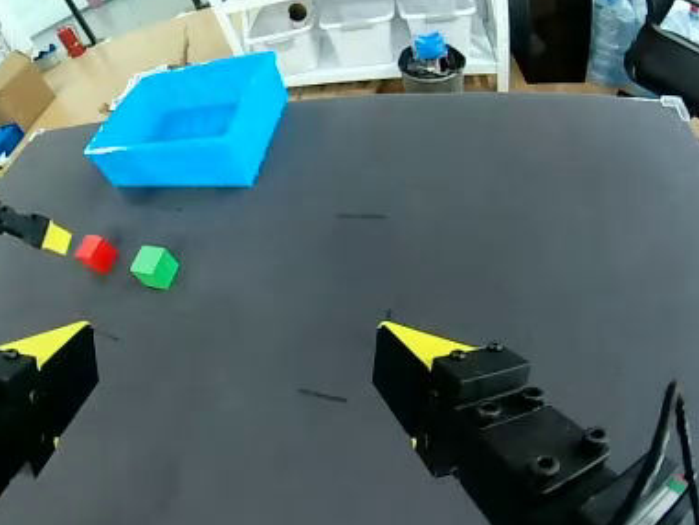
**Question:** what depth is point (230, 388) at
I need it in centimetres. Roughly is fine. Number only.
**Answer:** 28

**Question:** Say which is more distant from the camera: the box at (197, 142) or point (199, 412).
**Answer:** box at (197, 142)

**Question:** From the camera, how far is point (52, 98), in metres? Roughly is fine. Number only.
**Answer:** 2.48

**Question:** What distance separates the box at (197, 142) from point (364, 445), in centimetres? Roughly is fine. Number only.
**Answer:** 31

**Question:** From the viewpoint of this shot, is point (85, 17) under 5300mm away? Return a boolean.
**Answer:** true

